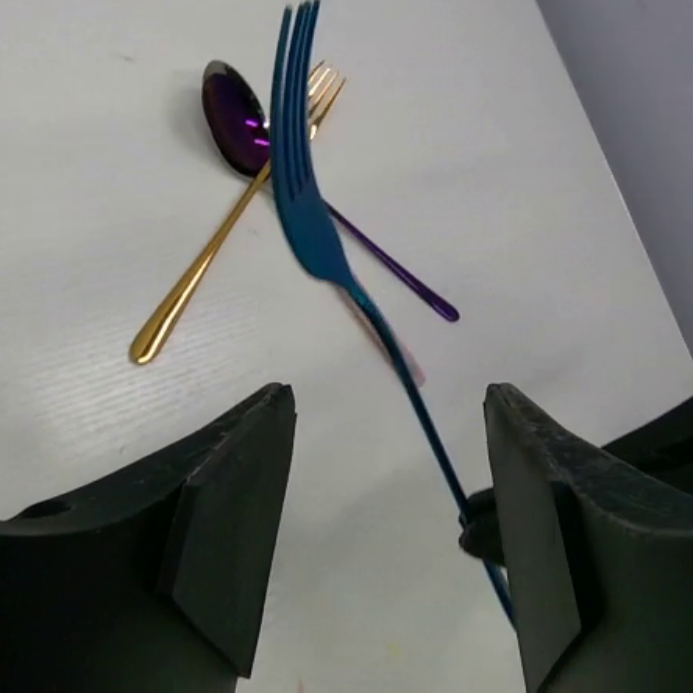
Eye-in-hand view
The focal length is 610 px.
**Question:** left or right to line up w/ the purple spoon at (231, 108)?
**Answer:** Left

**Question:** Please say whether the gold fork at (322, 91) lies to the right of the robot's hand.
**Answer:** Nope

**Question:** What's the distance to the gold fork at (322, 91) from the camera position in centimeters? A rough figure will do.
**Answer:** 39 centimeters

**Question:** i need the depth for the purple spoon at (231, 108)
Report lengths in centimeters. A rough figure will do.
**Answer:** 32 centimeters

